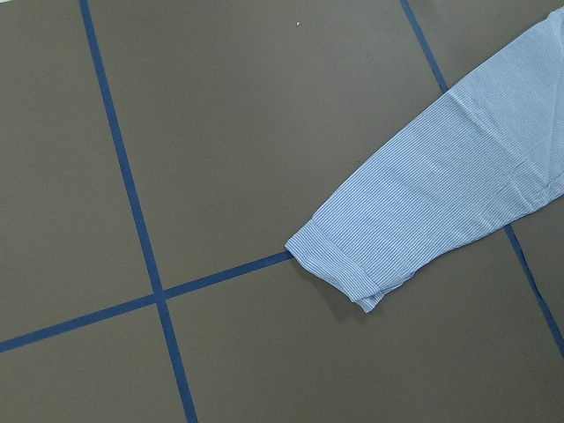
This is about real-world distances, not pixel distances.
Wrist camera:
[request] Next, the distance between the point at (122, 389) and the point at (219, 23).
[reply] ~0.434 m
[request] Which is further into the scene, the point at (448, 77) or the point at (200, 248)?
[reply] the point at (448, 77)
[request] What's the depth to the point at (122, 389)?
[reply] ~0.402 m
[request] What distance separates the point at (89, 322) from the camera?
[reply] ~0.414 m
[request] How far back from the lens is the point at (219, 23)?
[reply] ~0.513 m
[request] Based on this photo, what's the distance between the point at (70, 165) and the point at (75, 17)?
[reply] ~0.192 m
[request] Find the distance between the point at (70, 165) and the camera.
[reply] ~0.452 m
